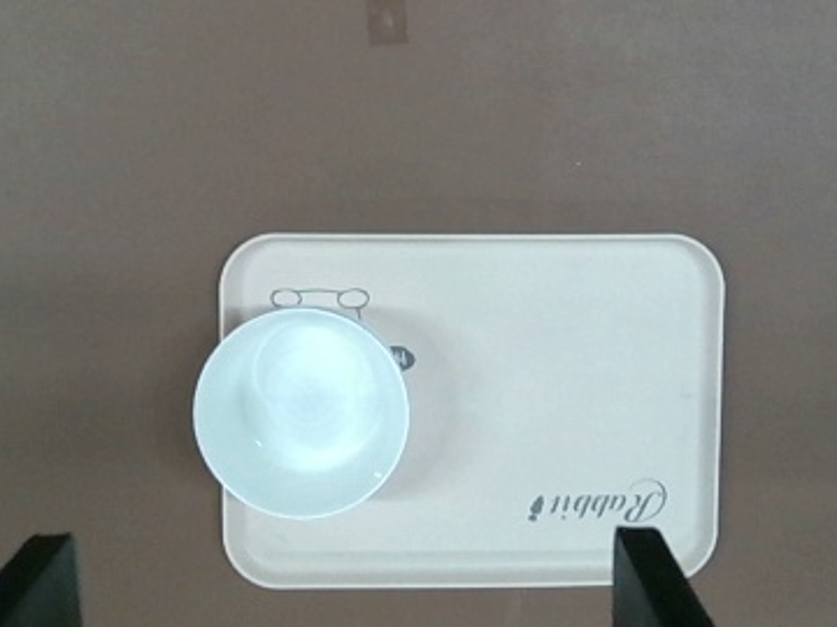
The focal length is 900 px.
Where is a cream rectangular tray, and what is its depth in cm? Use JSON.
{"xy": [563, 354], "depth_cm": 55.6}
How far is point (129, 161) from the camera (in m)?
0.54
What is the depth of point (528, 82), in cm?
54.6
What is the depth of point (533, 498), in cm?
56.1
